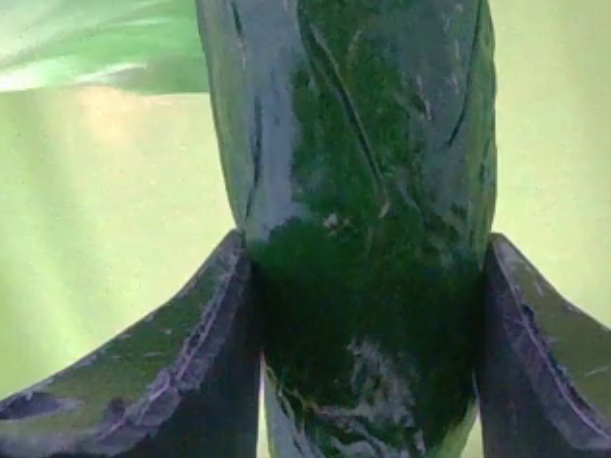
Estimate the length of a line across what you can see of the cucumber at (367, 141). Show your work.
Physical size: about 3.8 cm
Opposite edges: (221, 157), (493, 129)
Size in the image = sqrt((493 - 221)^2 + (157 - 129)^2) = 273 px
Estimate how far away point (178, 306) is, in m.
0.103
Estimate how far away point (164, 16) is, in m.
0.208
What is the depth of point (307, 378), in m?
0.084
